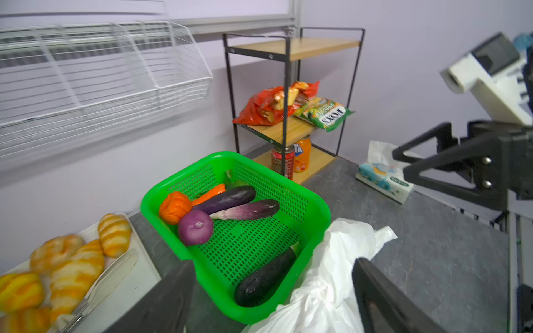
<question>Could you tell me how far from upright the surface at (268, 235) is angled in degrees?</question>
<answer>88</answer>
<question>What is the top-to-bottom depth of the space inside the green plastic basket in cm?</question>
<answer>9.3</answer>
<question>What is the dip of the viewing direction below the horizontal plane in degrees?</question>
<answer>37</answer>
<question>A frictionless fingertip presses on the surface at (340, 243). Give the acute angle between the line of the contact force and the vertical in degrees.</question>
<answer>35</answer>
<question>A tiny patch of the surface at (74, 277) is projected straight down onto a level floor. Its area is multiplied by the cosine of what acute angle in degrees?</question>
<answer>21</answer>
